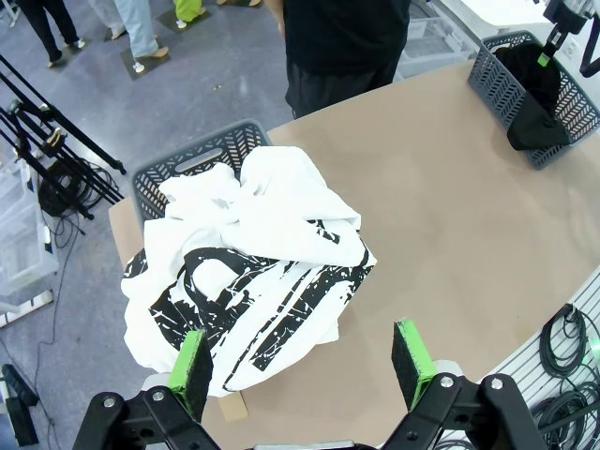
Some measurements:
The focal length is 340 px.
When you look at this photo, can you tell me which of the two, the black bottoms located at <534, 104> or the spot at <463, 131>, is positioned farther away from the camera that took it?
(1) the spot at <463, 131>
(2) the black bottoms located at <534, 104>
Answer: (1)
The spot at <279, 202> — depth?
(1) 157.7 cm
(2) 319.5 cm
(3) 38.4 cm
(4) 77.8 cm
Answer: (3)
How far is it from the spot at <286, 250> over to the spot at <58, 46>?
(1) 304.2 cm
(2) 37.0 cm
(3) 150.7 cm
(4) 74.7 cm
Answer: (1)
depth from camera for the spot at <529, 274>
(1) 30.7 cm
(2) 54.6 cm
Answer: (2)
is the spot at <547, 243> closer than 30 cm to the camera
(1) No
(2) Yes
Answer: (1)
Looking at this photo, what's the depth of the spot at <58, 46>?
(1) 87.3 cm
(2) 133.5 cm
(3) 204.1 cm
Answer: (3)
